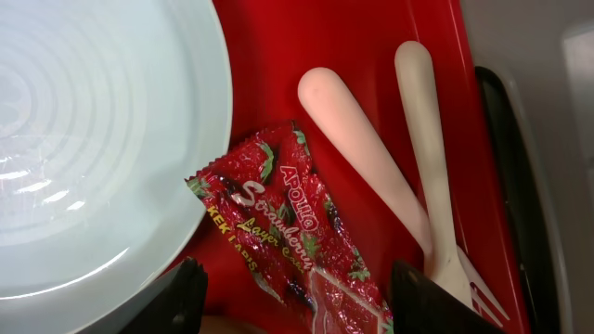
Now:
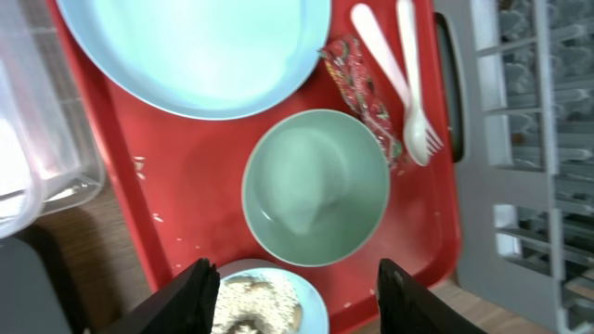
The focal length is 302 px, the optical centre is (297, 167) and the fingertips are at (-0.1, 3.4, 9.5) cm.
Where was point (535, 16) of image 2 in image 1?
out of view
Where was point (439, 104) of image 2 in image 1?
[498, 233]
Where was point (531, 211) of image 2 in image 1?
out of view
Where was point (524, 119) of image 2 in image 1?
out of view
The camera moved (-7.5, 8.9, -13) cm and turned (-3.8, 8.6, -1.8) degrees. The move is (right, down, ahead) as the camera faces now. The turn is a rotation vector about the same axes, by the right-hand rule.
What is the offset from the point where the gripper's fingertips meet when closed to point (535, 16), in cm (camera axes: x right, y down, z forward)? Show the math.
Match in image 1: out of view, so can't triangulate
Estimated depth ≈ 21.4 cm
Right of the camera ≈ 17.0 cm
Down from the camera ≈ -10.9 cm
From the fingertips = (right, down, depth) − fingertips = (17.0, -10.9, 21.4) − (-0.1, 3.4, 9.5) = (17.1, -14.3, 11.9) cm
Is that point where the fingertips would close? no
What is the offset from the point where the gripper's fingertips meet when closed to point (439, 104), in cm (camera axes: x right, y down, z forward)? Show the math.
Match in image 1: (498, 233)
Lens distortion: small
Corrected for the turn = (498, 233) rotated by (3.8, -8.6, 1.8) degrees = (435, 213)
Parallax in y = 213 − 104 = 109 px
Pixels from centre = 213 − 167 = 46 px
Depth = (focal length × move down − pixels from centre × move ahead) ÷ parallax = (302 × 8.9 − 46 × (-13)) ÷ 109 = (2687.8 − (-598)) ÷ 109 = 3285.8 ÷ 109 = 30.1 cm
Right of the camera = (x − centre x) × depth ÷ focal length = (439 − 297) × 30.1 ÷ 302 = 14.2 cm
Down from the camera = (y − centre y) × depth ÷ focal length = (104 − 167) × 30.1 ÷ 302 = -6.3 cm
From the fingertips = (right, down, depth) − fingertips = (14.2, -6.3, 30.1) − (-0.1, 3.4, 9.5) = (14.3, -9.7, 20.6) cm
Is that point where the fingertips would close? no
